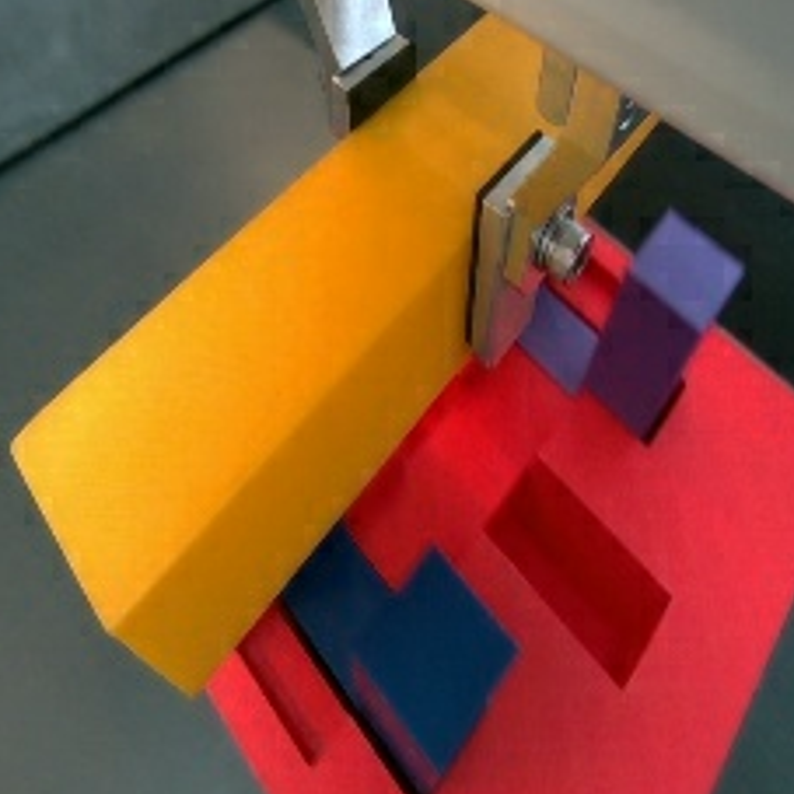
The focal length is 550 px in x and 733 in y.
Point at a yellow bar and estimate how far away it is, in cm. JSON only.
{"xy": [204, 456], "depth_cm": 9.1}
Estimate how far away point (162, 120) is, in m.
0.383
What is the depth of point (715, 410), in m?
0.230
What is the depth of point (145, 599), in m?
0.083
